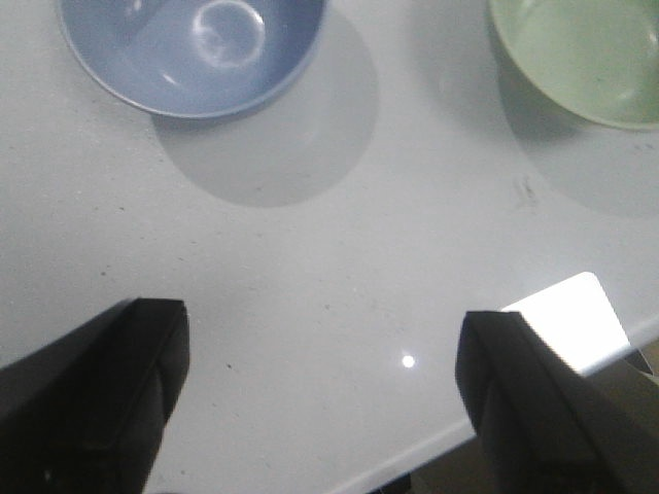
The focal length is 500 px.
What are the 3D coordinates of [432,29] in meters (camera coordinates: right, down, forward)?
(0.062, -0.118, 0.309)

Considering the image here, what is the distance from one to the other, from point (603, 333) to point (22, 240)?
333 mm

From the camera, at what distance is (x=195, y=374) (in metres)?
0.28

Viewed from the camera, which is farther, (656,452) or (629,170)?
(629,170)

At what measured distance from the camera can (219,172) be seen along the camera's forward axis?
0.30 meters

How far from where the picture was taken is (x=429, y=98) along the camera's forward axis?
0.30m

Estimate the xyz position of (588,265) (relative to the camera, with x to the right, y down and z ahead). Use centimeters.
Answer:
(14.6, 2.3, 28.8)

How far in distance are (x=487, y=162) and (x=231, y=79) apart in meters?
0.16

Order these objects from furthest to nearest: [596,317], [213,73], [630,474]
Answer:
[213,73], [596,317], [630,474]

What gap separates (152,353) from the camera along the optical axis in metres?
0.09

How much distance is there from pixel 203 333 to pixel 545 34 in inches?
10.54

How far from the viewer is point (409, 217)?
0.29 meters

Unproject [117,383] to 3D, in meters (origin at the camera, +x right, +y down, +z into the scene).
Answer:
(-0.034, 0.025, 0.081)

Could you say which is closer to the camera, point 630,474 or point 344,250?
point 630,474

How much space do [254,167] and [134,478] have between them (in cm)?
23.1

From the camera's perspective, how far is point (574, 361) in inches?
11.12

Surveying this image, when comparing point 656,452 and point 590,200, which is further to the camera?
point 590,200

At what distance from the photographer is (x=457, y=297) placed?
0.940 feet

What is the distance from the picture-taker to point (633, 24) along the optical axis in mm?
306

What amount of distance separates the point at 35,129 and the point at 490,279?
280 mm

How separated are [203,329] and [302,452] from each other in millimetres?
86

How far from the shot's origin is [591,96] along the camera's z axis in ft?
0.99

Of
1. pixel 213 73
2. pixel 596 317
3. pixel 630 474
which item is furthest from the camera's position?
pixel 213 73
